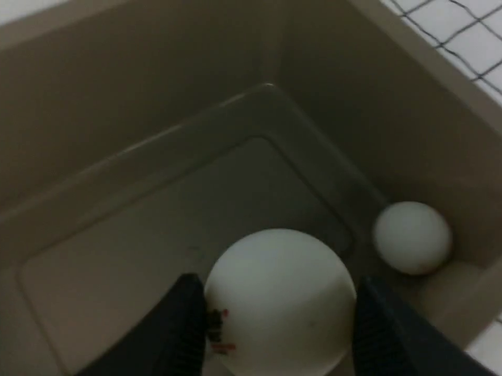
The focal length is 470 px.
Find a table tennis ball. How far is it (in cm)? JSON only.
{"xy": [411, 230], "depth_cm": 24.9}
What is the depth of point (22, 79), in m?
0.226
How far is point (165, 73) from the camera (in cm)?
27.5
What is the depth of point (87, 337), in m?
0.243
